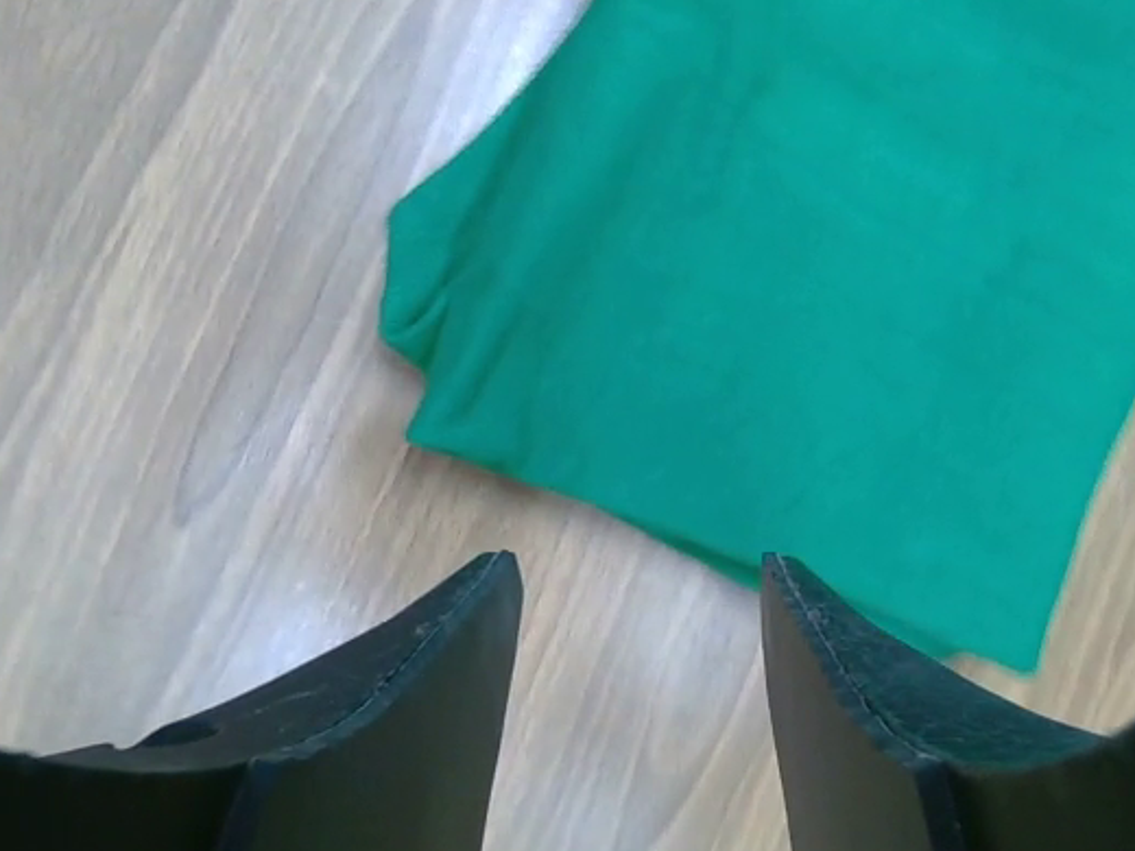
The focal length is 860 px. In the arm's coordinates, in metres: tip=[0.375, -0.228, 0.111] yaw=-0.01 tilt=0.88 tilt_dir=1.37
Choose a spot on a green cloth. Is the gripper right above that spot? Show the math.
Green cloth: pixel (819, 256)
Spot straight below the gripper: (578, 523)
Error right in the picture ≈ 0.061 m
Error up in the picture ≈ 0.072 m
Picture right, in the arm's axes = (cos(yaw), sin(yaw)) = (cos(-0.01), sin(-0.01)) = (1.000, -0.010)
Picture up, in the arm's axes = (-sin(yaw), cos(yaw)) = (0.010, 1.000)
Move = error right × picture right + error up × picture up = 0.061 × (1.000, -0.010) + 0.072 × (0.010, 1.000) = (0.062, 0.071) m
Goal = tip + move = (0.375, -0.228) + (0.062, 0.071) = (0.437, -0.157) m
Distance to move = √(0.062² + 0.071²) = 0.094 m
Lined up (within 0.02 m)? 0.094 ≥ 0.02, so no
